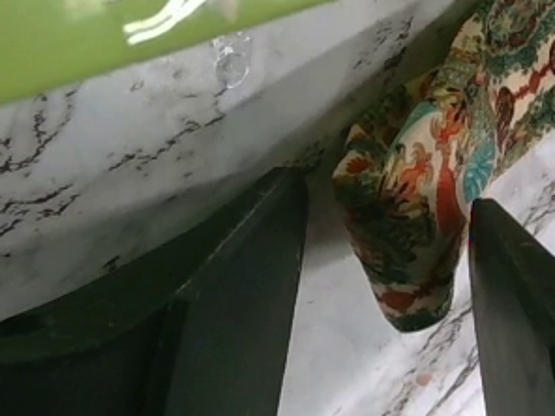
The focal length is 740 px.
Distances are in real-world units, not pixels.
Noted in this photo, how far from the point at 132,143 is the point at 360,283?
0.071 meters

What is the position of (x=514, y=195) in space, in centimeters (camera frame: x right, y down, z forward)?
(6.8, -0.3, 20.4)

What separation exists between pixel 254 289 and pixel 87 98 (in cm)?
4.2

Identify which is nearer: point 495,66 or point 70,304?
point 70,304

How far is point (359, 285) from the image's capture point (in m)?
0.179

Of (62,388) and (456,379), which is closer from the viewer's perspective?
(62,388)

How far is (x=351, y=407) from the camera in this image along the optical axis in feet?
0.629

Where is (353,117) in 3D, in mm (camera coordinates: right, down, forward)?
(17, -20, 161)

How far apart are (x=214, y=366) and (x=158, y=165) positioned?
0.048m

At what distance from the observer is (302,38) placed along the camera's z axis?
14.6 centimetres

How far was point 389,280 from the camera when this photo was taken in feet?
0.481

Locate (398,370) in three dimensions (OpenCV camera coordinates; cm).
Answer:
(3.2, 4.3, 19.8)

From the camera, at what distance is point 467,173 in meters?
0.148

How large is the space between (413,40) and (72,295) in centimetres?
10.1

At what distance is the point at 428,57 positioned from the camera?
0.168m

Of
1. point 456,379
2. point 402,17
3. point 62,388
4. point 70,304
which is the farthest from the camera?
point 456,379

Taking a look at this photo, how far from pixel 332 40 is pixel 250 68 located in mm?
20

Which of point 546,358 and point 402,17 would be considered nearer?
point 546,358

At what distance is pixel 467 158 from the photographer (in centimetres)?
14.7

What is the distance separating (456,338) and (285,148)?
3.51 inches

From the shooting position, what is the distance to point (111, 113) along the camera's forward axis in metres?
0.130

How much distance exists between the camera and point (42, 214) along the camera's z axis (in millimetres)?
129

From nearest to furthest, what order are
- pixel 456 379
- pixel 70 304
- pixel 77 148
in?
pixel 70 304 < pixel 77 148 < pixel 456 379
